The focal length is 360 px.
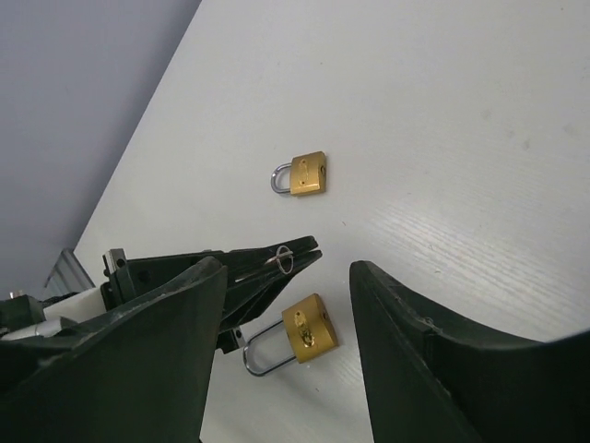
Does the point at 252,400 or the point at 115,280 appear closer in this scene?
the point at 115,280

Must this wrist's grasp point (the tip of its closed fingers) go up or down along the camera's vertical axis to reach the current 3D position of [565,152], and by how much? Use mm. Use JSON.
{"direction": "up", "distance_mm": 72}

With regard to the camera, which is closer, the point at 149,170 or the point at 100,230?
the point at 149,170

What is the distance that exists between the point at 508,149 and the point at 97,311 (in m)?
0.339

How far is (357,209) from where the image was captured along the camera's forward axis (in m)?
0.382

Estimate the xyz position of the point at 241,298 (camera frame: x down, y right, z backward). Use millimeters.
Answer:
(49, -31, -224)

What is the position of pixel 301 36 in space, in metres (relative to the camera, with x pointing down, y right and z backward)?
(-0.252, 0.013, -0.498)

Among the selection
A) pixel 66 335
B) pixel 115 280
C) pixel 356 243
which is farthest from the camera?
pixel 356 243

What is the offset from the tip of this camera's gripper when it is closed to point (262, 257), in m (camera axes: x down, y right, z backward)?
(0.006, -0.017, -0.082)

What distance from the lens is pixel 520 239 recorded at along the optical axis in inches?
11.50

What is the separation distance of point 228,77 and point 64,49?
286mm

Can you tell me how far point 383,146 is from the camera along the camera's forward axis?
0.383 m

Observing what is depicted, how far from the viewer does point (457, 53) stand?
14.32 inches

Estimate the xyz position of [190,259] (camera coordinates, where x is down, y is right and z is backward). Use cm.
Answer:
(2.5, -6.3, -22.3)

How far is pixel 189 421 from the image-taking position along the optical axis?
9.7 centimetres

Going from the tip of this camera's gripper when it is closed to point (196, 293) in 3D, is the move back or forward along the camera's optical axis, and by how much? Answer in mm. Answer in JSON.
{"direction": "back", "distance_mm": 46}

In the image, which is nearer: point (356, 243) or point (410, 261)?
point (410, 261)

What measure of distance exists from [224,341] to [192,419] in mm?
169

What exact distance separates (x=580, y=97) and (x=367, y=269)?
0.296 m

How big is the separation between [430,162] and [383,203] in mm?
59

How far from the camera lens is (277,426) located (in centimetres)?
36.7

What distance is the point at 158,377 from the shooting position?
7.4 centimetres

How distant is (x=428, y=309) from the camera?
88 millimetres

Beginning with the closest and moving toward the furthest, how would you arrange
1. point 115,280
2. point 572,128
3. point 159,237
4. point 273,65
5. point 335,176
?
point 115,280, point 572,128, point 335,176, point 273,65, point 159,237

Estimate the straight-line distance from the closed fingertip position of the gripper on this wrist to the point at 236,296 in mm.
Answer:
84

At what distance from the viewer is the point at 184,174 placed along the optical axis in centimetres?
56.2

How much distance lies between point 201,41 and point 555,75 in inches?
21.36
